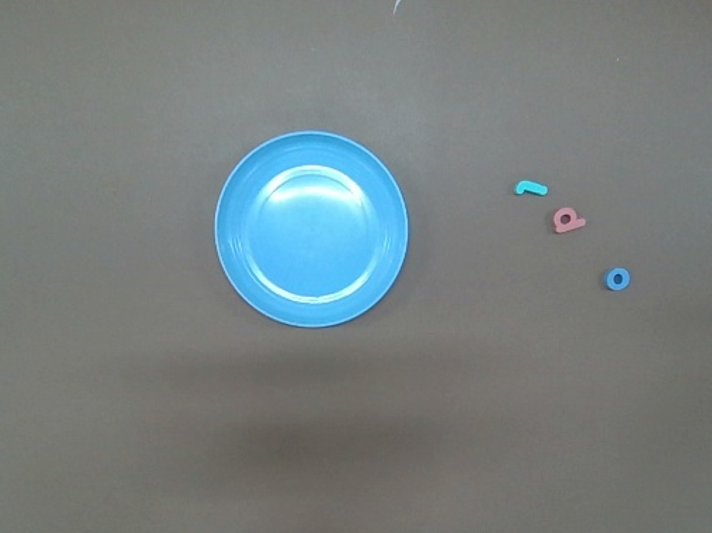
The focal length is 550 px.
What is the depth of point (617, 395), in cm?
63.1
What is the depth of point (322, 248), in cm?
58.4
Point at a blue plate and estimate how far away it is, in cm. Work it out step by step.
Location: (312, 215)
Opposite edges: (311, 132), (311, 325)
Span in the image = 325 - 132 = 193 px
Real span ~ 19.7 cm
Distance from the camera = focal length * real span / span in the image = 550 * 19.7 / 193 = 56.1 cm
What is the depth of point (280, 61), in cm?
55.0
